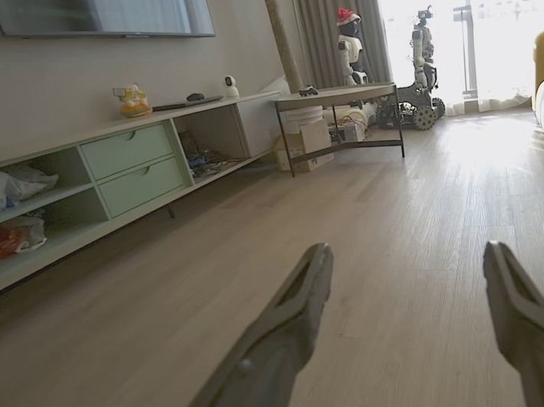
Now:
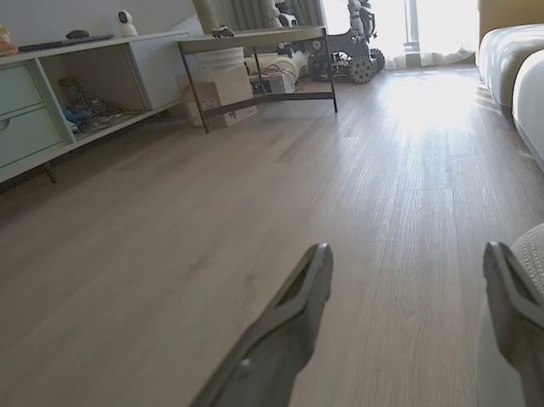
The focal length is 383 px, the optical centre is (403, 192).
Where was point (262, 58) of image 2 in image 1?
[338, 110]
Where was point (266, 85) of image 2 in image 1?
[342, 134]
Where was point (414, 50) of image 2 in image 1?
[473, 97]
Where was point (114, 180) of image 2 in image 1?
[221, 216]
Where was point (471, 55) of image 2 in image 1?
[528, 100]
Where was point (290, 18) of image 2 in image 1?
[361, 74]
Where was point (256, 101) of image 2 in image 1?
[333, 148]
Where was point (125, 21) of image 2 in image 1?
[230, 84]
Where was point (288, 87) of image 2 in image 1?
[360, 135]
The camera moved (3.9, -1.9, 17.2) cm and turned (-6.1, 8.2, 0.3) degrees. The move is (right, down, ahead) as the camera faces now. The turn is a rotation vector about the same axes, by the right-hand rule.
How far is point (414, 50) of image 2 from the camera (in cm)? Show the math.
In image 1: (473, 97)
Lens distortion: small
Corrected for the turn = (473, 97) rotated by (6.1, -8.2, -0.3) degrees = (418, 54)
Shift in x = 418 - 414 = 4 px, too small to triangulate
Estimated depth ~ 360.6 cm
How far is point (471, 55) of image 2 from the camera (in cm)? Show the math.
In image 1: (528, 100)
Lens distortion: small
Corrected for the turn = (528, 100) rotated by (6.1, -8.2, -0.3) degrees = (472, 59)
Shift in y = 59 - 55 = 4 px, too small to triangulate
Estimated depth ~ 352.5 cm
